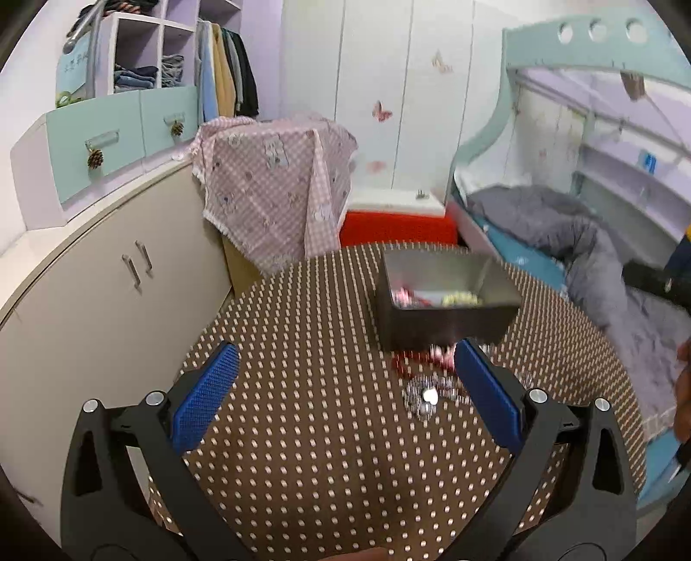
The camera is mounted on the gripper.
Prompt: What is the Euclidean distance between point (284, 200) and point (343, 106), in mm? Roughly is fine. Format: JSON
Response: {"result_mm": 848}

Prompt: does the camera sit more than 530 mm from point (339, 174)
Format: JSON
Response: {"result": true}

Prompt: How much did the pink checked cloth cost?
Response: Can't tell from the photo.

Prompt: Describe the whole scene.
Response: A bedroom has a table with a brown, white-dotted cover, and an open dark box and some beaded jewelry sit on it. Behind it are pale cabinets, hanging clothes, a pink checked cloth draped over something, and a bed with rumpled grey bedding. Two black gripper fingers with blue pads reach in from the bottom of the view.

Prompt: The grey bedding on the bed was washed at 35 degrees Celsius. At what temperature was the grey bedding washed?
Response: 35 degrees Celsius

Prompt: what is distance of the round brown dotted table at (302, 389) to the camera
(in mm) Roughly is fine. Format: JSON
Response: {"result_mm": 218}

Prompt: I want to know how far point (343, 106) is from the camera. (in mm) Roughly is fine. Format: JSON
Response: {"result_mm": 1367}

